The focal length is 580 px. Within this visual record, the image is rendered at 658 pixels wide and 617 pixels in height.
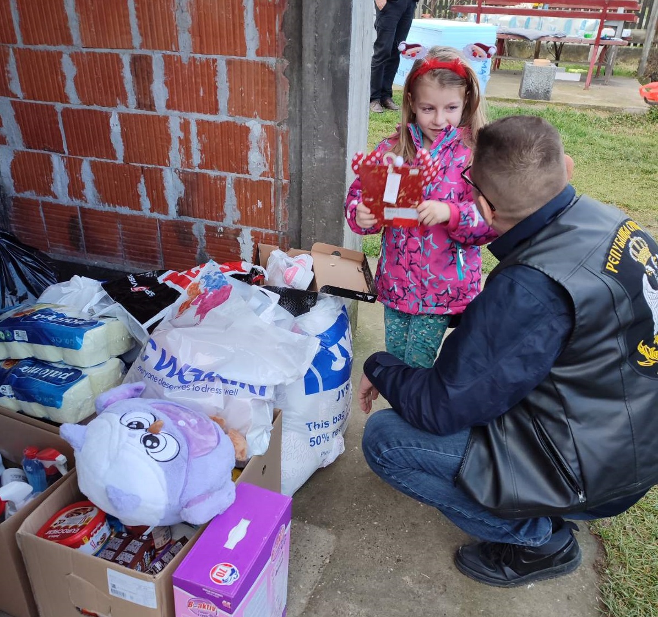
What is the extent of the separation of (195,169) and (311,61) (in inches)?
29.8

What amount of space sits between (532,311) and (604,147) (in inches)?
237

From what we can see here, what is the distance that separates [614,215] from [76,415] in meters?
1.75

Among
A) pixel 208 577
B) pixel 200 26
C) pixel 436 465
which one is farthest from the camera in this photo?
pixel 200 26

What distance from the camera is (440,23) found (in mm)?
7988

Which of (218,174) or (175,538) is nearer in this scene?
(175,538)

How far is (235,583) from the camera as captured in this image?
126 cm

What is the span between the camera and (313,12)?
7.41 feet

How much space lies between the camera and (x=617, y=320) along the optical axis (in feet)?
4.37

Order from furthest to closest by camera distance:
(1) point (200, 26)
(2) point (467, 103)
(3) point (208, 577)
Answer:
(1) point (200, 26), (2) point (467, 103), (3) point (208, 577)

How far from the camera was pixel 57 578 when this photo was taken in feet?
4.63

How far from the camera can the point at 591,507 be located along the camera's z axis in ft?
4.86

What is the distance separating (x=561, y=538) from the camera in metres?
1.78

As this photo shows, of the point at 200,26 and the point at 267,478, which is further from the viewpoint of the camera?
the point at 200,26

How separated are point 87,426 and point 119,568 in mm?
351

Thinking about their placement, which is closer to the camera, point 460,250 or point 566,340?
point 566,340

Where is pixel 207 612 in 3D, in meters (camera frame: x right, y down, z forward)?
(-0.27, 0.68, 1.28)

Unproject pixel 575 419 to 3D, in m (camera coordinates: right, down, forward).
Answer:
(0.59, 0.27, 1.39)

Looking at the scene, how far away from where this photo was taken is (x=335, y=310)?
2166 millimetres

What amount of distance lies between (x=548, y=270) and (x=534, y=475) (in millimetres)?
526

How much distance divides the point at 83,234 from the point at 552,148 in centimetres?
252

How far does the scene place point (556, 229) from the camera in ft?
4.54

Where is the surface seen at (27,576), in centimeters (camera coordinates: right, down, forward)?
(-79, 70, 152)
